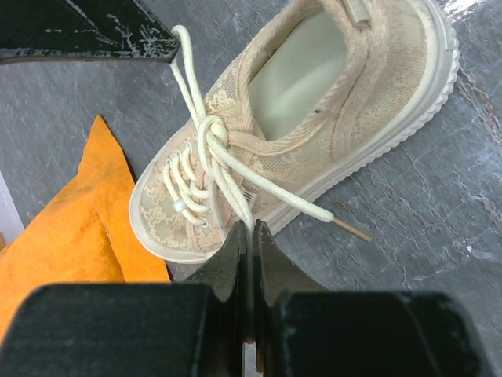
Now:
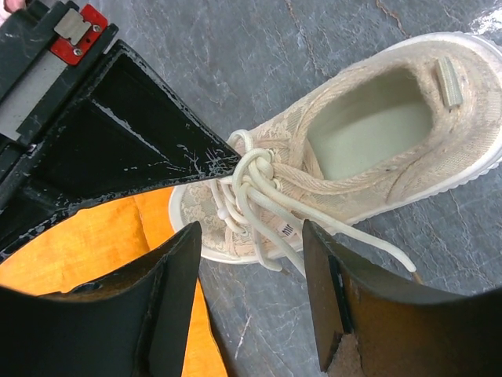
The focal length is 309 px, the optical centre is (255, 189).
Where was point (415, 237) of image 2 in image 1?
[378, 202]
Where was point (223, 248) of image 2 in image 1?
[187, 246]
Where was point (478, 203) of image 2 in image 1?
[431, 153]
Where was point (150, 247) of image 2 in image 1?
[119, 264]
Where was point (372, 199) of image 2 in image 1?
[316, 154]
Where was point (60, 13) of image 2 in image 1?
moved
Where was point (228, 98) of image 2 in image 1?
[178, 96]
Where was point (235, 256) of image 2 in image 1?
[201, 252]
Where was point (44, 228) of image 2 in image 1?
moved
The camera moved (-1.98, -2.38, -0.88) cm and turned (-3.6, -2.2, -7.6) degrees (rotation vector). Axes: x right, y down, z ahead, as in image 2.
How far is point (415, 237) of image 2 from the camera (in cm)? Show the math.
In image 1: (378, 202)
Lens distortion: small
Corrected for the turn = (378, 202) rotated by (3.6, 2.2, 7.6) degrees = (390, 200)
Disparity in y = 200 - 237 = -37 px
Pixels from centre = 200 - 189 = 11 px
Depth = (focal length * move down - pixels from centre * move ahead) / disparity = (309 * (-2.38) - 11 * (-0.88)) / (-37) = (-735.42 - (-9.68)) / (-37) = -725.74 / (-37) = 19.6 cm
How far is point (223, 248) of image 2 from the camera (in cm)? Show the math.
In image 1: (187, 246)
Lens distortion: small
Corrected for the turn = (187, 246) rotated by (3.6, 2.2, 7.6) degrees = (194, 217)
Disparity in y = 217 - 248 = -31 px
Pixels from centre = 217 - 189 = 28 px
Depth = (focal length * move down - pixels from centre * move ahead) / disparity = (309 * (-2.38) - 28 * (-0.88)) / (-31) = (-735.42 - (-24.64)) / (-31) = -710.78 / (-31) = 22.9 cm
